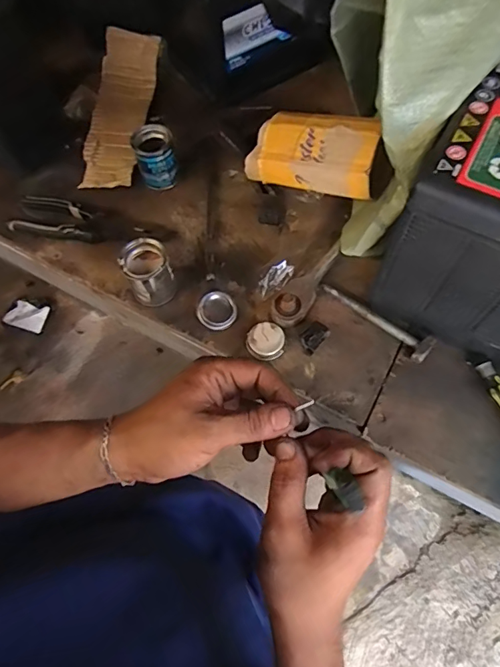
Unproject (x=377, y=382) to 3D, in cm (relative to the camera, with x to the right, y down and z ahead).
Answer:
(14.0, 5.4, 49.3)

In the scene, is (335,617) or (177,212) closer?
(335,617)

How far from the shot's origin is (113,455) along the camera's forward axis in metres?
0.295

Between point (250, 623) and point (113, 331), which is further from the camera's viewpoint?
point (113, 331)

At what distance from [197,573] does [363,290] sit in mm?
361

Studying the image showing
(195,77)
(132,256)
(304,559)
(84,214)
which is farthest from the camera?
(195,77)

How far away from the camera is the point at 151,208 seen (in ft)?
1.970

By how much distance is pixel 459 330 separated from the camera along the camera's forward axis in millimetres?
472

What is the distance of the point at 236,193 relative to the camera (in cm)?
61.4

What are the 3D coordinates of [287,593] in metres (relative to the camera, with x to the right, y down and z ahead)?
(0.023, 0.161, 0.278)

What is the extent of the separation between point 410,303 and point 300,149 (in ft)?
0.724

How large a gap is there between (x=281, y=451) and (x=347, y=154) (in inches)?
13.97

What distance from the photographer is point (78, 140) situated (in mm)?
660

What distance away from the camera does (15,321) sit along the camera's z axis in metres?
1.641

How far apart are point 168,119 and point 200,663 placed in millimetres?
649

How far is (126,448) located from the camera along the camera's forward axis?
0.292 metres

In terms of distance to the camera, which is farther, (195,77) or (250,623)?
(195,77)

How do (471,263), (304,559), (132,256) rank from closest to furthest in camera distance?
(304,559)
(471,263)
(132,256)

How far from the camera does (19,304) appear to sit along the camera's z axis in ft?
5.379

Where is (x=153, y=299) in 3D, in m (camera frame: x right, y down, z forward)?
(-0.117, -0.041, 0.544)

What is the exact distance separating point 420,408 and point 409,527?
1.039 meters

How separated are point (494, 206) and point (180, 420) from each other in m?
0.281

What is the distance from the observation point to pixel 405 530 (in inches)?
52.76
